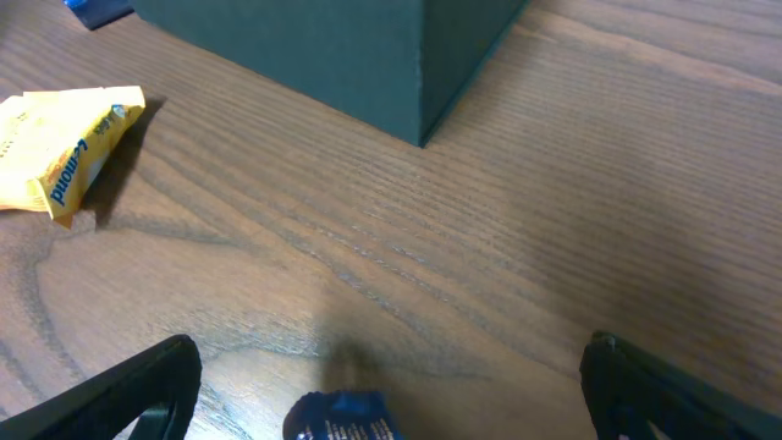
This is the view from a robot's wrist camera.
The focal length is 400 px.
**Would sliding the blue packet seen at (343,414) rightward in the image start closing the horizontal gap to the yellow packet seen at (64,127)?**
no

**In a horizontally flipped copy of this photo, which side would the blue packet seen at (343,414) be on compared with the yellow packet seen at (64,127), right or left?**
left

